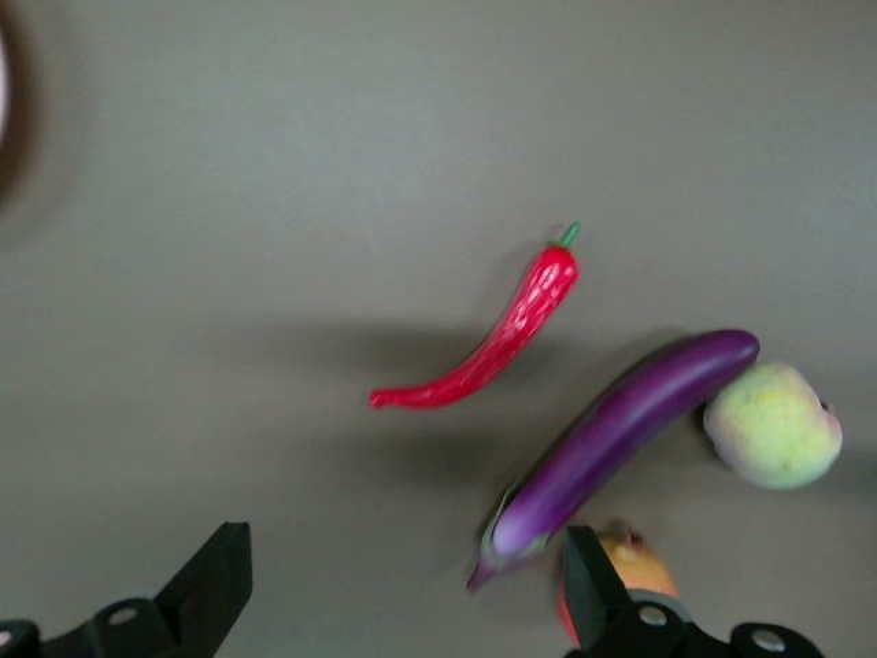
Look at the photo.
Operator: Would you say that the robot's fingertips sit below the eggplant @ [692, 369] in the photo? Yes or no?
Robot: Yes.
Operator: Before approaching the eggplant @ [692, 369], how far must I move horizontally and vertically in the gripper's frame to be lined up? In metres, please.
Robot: Right: 0.169 m, up: 0.025 m.
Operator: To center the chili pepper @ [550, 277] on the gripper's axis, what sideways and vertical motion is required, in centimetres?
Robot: Right: 7.6 cm, up: 8.3 cm.
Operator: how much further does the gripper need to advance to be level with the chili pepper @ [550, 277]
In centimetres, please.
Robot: About 17.2 cm.
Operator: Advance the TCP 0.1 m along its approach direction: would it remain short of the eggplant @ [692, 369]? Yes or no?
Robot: Yes.
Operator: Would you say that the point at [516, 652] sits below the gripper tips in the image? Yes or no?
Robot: Yes.
